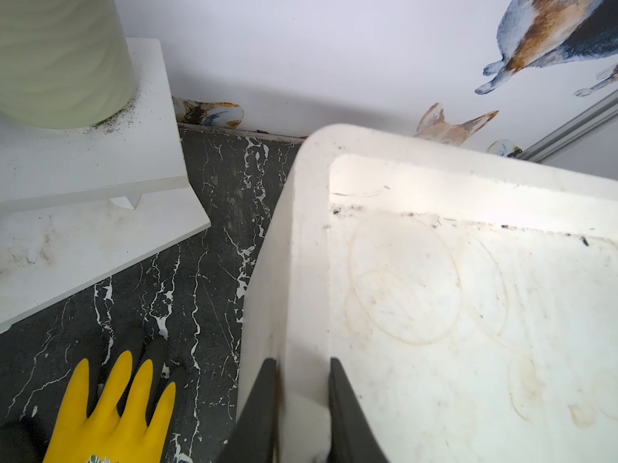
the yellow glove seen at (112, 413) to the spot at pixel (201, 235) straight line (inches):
7.6
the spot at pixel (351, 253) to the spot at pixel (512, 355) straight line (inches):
3.6
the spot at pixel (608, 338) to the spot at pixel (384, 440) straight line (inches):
5.8
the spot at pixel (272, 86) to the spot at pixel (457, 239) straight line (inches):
13.0
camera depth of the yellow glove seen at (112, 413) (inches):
9.6
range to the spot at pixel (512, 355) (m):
0.128
